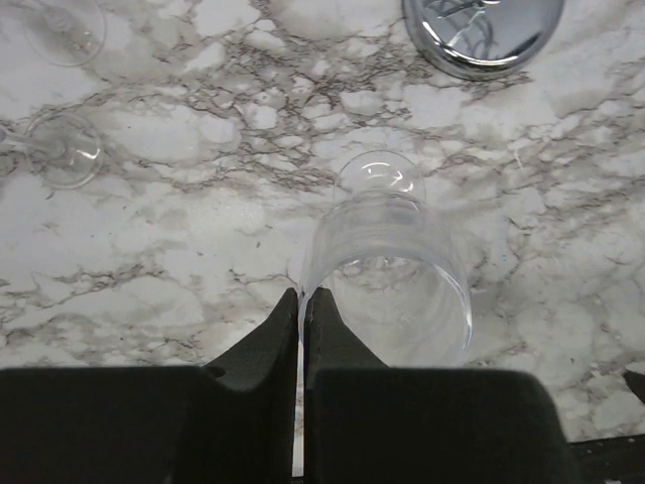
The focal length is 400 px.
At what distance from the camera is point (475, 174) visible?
0.38m

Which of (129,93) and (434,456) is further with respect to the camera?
(129,93)

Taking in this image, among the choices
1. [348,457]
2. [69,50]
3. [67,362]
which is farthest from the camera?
[67,362]

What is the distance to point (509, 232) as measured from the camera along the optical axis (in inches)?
15.27

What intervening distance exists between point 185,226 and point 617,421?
491 mm

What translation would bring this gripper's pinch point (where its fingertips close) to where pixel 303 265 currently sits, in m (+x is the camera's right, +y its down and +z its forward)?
(-0.014, -0.001, 0.226)

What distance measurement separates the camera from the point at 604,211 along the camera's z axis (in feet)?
1.29

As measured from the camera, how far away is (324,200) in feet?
1.22

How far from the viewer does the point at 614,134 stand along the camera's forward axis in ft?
1.26

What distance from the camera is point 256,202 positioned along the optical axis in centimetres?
36.9

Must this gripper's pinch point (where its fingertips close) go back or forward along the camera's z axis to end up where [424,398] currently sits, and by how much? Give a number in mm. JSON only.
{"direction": "back", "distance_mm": 118}

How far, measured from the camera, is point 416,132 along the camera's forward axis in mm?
372

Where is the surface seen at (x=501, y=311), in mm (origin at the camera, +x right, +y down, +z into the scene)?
(177, 64, 396)

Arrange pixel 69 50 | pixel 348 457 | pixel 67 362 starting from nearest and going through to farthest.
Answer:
pixel 348 457 < pixel 69 50 < pixel 67 362

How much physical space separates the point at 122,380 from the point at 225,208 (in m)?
0.35

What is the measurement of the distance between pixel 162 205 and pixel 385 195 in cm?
20.8

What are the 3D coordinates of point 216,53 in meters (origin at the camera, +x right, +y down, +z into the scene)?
(-0.099, -0.174, 0.353)

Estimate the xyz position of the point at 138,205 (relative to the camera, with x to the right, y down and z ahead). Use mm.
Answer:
(-173, -39, 363)

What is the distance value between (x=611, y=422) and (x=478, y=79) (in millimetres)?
385

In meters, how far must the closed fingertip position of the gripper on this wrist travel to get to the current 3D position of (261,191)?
0.24

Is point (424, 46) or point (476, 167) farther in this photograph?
point (476, 167)

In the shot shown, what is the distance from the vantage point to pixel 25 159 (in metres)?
0.35

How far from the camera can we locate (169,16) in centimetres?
34.7

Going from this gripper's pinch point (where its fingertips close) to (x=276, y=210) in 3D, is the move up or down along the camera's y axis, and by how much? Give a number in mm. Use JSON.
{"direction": "up", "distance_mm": 53}

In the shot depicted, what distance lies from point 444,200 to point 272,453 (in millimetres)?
349

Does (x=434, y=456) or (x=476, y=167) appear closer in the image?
(x=434, y=456)

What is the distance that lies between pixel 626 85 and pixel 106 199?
506 mm
